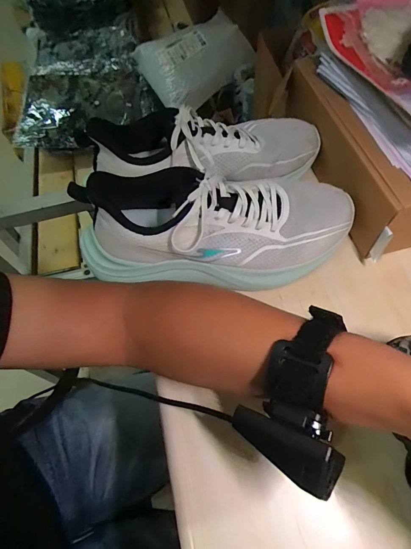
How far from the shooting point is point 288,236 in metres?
0.337

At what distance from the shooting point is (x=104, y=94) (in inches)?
36.66

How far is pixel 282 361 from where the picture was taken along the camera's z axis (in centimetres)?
20.7

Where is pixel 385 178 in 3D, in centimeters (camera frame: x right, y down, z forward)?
(17.8, -9.5, 32.8)

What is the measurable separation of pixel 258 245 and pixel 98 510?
438mm

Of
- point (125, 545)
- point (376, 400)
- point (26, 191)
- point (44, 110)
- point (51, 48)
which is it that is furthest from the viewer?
point (51, 48)

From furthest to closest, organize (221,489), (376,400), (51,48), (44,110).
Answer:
1. (51,48)
2. (44,110)
3. (221,489)
4. (376,400)

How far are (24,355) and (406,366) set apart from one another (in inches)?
9.56

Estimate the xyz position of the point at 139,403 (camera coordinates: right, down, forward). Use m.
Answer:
(-0.104, 0.203, 0.520)

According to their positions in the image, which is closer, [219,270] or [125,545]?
[219,270]

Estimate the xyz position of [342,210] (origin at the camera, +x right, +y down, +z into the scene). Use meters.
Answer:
(0.140, -0.066, 0.338)

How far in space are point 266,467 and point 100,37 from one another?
1.385 meters

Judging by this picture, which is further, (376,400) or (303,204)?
(303,204)

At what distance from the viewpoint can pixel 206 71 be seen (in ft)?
2.822

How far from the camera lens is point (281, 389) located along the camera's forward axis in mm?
204

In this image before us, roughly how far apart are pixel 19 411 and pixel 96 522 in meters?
0.195

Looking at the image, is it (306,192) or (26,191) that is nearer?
(306,192)

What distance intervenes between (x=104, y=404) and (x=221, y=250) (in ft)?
1.106

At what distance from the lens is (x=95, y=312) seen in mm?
247

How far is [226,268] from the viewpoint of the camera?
0.334m

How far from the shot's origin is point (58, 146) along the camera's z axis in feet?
2.953

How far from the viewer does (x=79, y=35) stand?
44.58 inches

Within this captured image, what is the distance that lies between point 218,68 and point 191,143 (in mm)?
643
